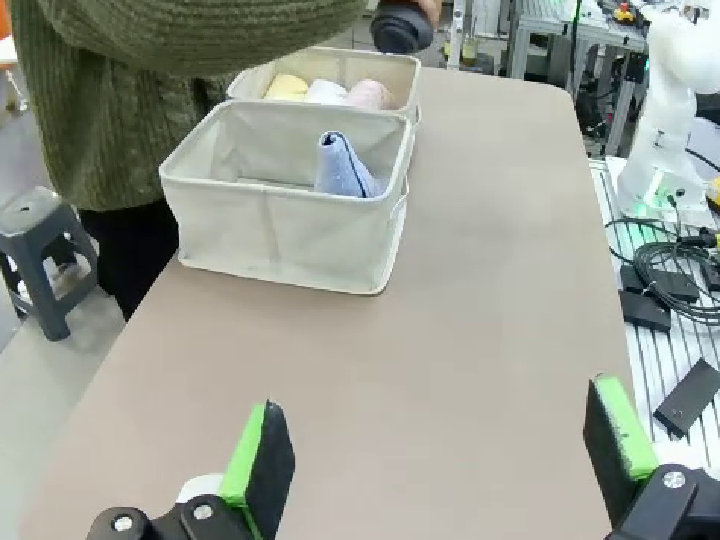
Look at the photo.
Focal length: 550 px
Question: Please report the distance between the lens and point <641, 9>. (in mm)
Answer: 2295 mm.

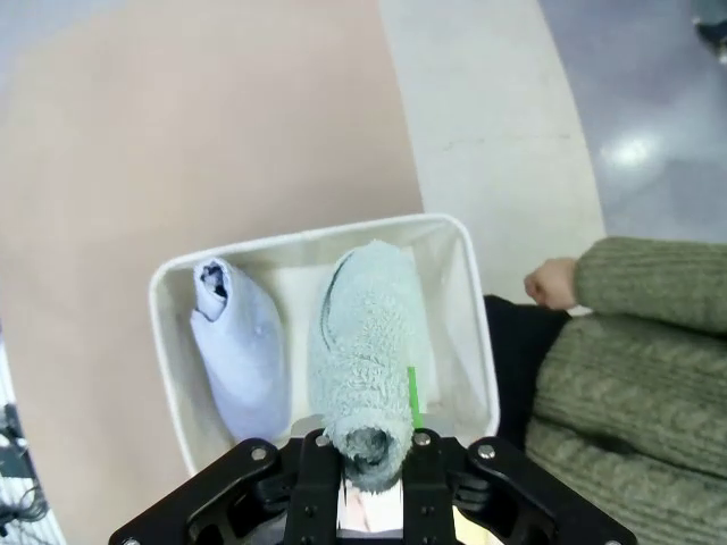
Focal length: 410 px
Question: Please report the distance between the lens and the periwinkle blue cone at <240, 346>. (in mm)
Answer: 307 mm.

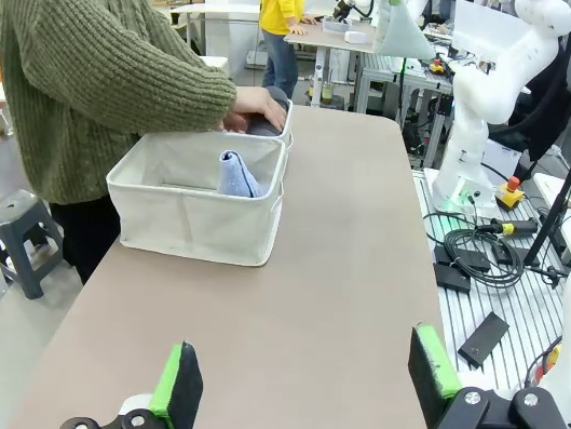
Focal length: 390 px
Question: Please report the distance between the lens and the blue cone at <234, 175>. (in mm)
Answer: 585 mm.

